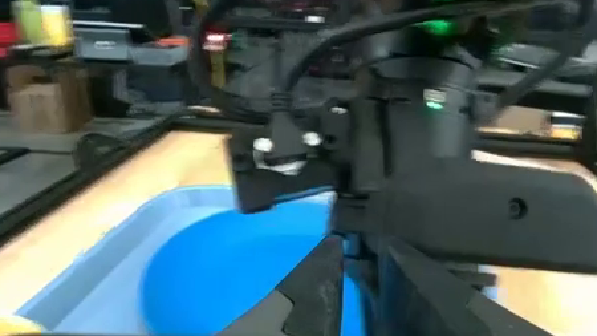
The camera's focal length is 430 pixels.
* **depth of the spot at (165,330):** 0.306 metres
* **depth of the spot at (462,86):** 0.181 metres
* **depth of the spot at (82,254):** 0.379 metres
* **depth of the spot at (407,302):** 0.079 metres
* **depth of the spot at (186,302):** 0.348 metres
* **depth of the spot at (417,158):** 0.170 metres
